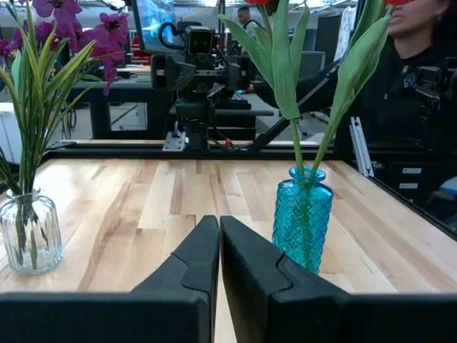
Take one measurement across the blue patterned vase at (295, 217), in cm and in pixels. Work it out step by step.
Real size ≈ 5.3 cm
Opposite edges: (275, 214), (327, 223)
Apparent size = √((327 - 275)² + (223 - 214)²) = 53 px
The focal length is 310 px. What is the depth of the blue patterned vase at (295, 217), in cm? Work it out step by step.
Distance from the camera = focal length · real size / apparent size = 310 · 5.3 / 53 = 31.0 cm
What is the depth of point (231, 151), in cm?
76.0
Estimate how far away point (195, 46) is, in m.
0.571
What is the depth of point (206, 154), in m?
0.762
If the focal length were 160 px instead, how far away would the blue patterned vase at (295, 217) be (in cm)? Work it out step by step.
Distance from the camera = focal length · real size / apparent size = 160 · 5.3 / 53 = 16.0 cm
